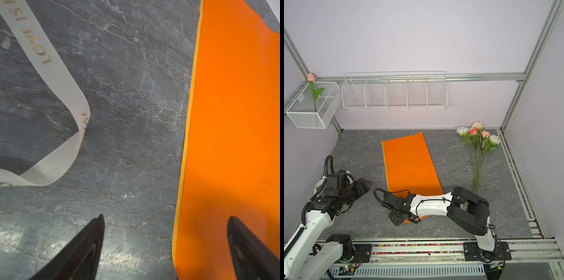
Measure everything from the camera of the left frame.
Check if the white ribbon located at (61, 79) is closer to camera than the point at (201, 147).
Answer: yes
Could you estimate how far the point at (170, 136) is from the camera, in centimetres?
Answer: 22.6 centimetres
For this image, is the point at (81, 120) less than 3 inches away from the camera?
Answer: no
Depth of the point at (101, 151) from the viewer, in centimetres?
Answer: 19.0 centimetres
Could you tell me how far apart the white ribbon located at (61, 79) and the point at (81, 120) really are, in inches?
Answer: 1.8 inches
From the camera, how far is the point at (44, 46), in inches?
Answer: 6.8 inches
